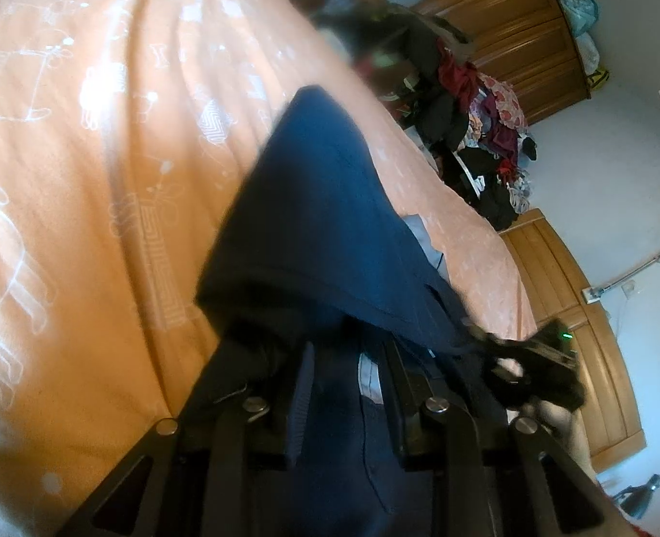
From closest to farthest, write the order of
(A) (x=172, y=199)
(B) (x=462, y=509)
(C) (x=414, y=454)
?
(B) (x=462, y=509) < (C) (x=414, y=454) < (A) (x=172, y=199)

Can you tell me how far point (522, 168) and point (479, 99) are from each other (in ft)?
1.961

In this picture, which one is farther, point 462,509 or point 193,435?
point 193,435

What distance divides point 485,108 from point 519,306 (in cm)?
119.0

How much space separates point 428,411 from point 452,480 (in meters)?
0.025

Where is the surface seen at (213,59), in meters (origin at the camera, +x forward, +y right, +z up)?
(0.155, -0.082, 0.144)

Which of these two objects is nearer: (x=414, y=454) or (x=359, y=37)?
(x=414, y=454)

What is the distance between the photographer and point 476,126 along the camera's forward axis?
143.7 cm

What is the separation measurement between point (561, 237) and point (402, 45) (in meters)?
1.359

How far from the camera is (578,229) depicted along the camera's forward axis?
4.084ft

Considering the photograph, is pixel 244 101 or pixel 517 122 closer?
pixel 244 101

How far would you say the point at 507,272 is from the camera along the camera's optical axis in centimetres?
107.1

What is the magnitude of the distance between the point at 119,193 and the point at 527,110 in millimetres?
2662

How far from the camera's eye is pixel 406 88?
1.365 meters

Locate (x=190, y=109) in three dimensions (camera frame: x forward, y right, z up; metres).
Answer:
(0.121, -0.070, 0.079)

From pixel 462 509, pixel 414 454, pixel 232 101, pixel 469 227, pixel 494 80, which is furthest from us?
pixel 494 80

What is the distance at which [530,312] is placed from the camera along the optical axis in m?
0.998

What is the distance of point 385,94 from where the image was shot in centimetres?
142.9

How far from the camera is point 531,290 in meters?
1.250

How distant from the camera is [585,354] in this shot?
921 millimetres

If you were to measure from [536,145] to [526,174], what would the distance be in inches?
12.66

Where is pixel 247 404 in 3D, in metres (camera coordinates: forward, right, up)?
(0.073, -0.023, -0.037)

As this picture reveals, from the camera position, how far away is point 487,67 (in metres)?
1.517
